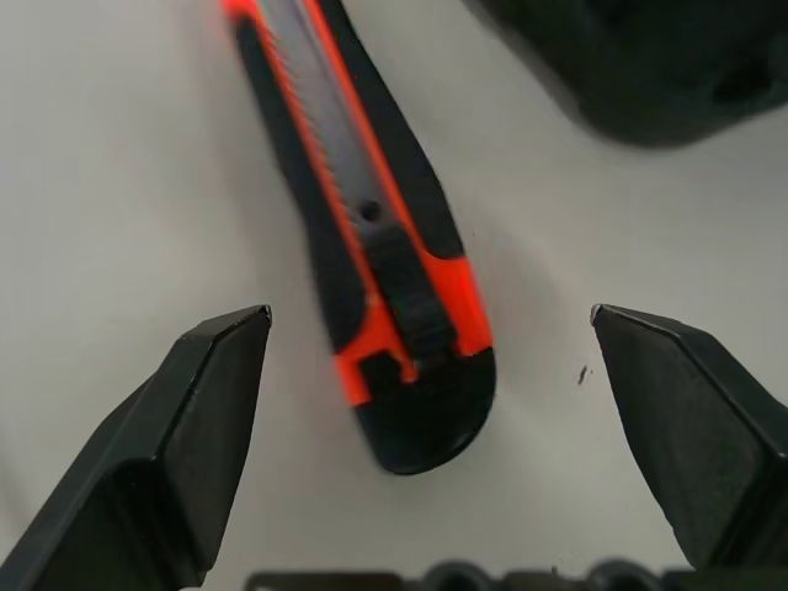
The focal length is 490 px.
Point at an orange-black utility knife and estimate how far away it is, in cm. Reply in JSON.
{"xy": [403, 313], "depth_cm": 12.1}
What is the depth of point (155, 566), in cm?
6.3
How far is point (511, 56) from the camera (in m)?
0.14
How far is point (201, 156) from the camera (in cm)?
13.6
